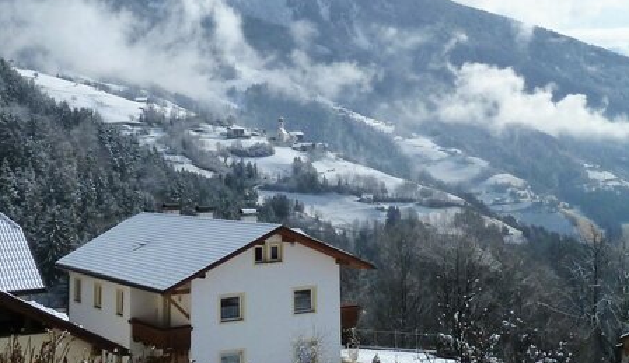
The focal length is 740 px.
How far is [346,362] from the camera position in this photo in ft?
102

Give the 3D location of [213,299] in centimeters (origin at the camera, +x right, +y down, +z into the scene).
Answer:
(-363, 425, 2708)

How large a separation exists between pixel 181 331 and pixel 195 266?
231 centimetres

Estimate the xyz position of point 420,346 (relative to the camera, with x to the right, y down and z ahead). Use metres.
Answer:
(5.61, 8.69, 38.90)

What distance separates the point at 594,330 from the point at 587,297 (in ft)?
10.8

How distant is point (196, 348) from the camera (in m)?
26.6

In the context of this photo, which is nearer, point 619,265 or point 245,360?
point 245,360

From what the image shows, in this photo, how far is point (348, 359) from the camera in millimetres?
31884

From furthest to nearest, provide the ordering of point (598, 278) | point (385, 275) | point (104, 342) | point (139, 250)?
1. point (385, 275)
2. point (598, 278)
3. point (139, 250)
4. point (104, 342)

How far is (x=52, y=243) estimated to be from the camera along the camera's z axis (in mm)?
68869

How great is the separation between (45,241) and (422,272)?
35223mm

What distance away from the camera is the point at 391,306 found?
54.7m

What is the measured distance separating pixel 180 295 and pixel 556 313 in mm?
33928

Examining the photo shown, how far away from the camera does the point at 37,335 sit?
50.5 feet

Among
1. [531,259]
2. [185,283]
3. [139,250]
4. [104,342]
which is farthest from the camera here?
[531,259]

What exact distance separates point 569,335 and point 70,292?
2951 cm

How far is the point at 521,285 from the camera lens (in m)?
55.0

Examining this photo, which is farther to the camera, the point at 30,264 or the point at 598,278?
the point at 598,278

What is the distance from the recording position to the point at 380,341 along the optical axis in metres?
45.9

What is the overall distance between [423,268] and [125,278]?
32.8m

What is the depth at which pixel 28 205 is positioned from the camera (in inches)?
3026

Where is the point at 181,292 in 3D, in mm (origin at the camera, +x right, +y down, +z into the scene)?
(-4704, 3920, 26586)

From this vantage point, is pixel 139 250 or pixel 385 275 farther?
pixel 385 275
